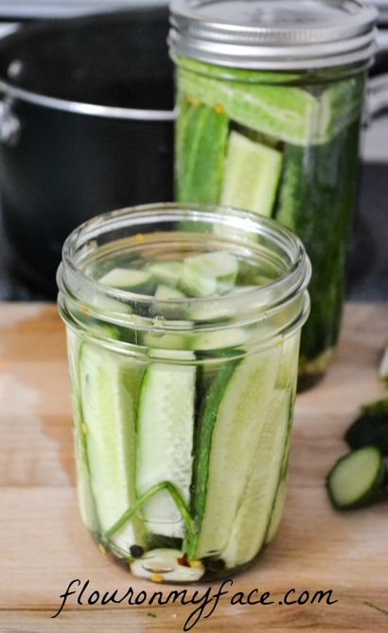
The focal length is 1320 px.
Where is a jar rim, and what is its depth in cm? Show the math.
Location: (218, 305)
Edges: (59, 267), (310, 269)
Size in the image = √((310 − 59)² + (269 − 267)²) = 251 px
Actual size ≈ 8.7 cm
Distance from the camera = focal length × actual size / size in the image = 1320 × 8.7 / 251 = 45.8 cm
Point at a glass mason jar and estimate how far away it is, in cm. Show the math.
Location: (183, 384)
Edges: (183, 208), (183, 579)
Size in the image = 579 − 208 = 371 px
Actual size ≈ 12.8 cm
Distance from the camera = focal length × actual size / size in the image = 1320 × 12.8 / 371 = 45.5 cm
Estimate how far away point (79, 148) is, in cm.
61.8
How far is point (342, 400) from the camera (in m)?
0.580
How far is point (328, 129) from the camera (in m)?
0.539
